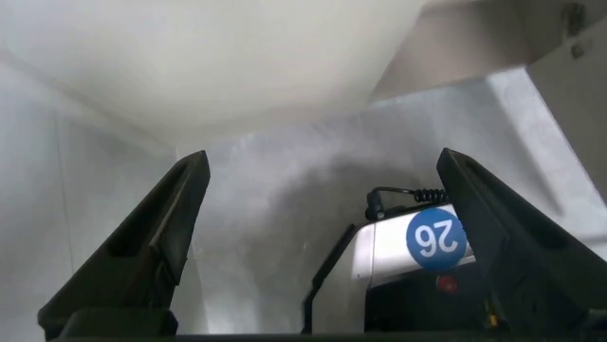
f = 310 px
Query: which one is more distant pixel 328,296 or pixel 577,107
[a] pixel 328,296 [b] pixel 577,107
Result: b
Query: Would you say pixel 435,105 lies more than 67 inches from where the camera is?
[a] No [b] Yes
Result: a
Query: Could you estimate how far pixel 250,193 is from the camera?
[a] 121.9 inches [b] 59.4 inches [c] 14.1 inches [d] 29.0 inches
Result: d
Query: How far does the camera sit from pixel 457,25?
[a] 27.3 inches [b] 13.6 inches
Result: a
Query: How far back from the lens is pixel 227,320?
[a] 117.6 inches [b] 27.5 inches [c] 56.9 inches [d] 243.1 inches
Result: b
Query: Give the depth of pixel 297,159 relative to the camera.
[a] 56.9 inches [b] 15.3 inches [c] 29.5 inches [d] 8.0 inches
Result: c
